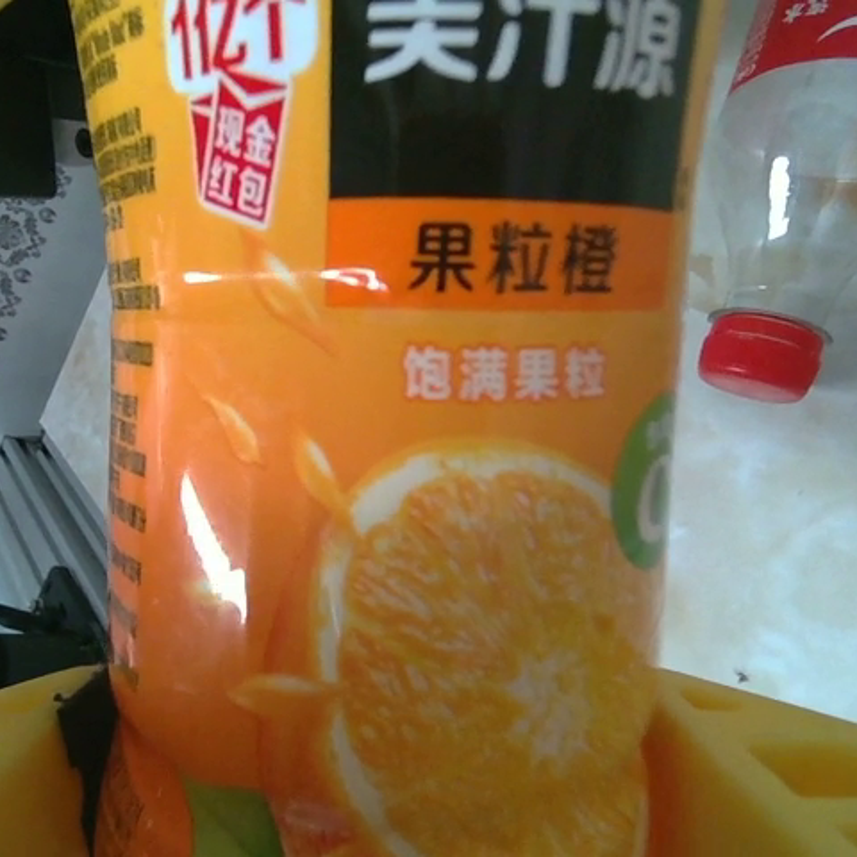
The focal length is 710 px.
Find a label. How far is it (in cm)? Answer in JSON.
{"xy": [397, 447], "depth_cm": 5.3}
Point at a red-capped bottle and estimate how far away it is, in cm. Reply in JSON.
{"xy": [807, 197], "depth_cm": 21.1}
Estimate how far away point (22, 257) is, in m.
0.636
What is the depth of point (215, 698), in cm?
6.0
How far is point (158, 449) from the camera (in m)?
0.061
